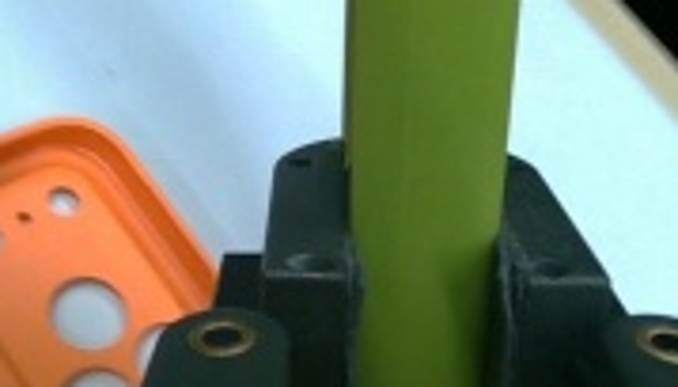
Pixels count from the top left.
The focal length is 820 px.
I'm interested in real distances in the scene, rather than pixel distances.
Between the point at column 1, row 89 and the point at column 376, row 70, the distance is 14 centimeters.
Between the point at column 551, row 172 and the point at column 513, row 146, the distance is 2 centimeters.
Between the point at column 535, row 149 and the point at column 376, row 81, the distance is 23 centimeters.
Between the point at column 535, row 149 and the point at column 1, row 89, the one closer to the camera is the point at column 1, row 89.
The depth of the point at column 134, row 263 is 19 centimeters.
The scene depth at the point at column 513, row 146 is 29 centimeters.
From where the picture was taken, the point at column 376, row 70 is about 8 centimeters away.
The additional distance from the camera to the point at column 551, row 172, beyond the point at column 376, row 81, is 22 centimeters.
